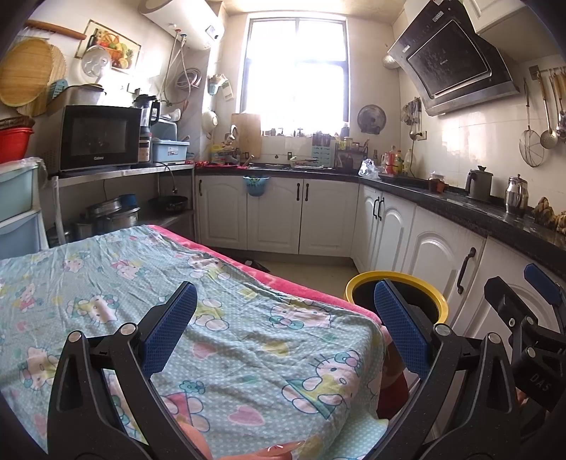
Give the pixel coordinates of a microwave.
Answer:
[99,138]

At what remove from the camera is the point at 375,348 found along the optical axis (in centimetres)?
27.0

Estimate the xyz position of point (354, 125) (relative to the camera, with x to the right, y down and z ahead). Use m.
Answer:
(0.704, -0.979, 1.901)

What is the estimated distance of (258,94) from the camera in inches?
77.98

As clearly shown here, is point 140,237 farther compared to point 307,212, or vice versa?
point 307,212

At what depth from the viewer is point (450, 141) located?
1.06 metres

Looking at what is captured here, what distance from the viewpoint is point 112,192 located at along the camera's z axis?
110.5cm

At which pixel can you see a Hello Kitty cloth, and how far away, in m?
(208,336), 0.262 m

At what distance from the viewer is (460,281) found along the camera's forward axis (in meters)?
0.40

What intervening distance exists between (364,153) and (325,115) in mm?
560

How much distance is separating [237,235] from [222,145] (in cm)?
90.5

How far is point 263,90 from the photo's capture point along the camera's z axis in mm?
1967

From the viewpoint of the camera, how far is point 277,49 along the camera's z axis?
72.35 inches

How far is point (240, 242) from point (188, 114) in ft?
4.20

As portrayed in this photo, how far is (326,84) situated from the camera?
6.243 ft

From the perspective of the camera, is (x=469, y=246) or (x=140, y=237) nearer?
(x=469, y=246)

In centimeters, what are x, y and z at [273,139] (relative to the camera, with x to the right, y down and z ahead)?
(-9.0, -83.4, 202.1)

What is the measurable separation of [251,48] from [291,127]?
3.701ft

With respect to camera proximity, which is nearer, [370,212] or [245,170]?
[370,212]
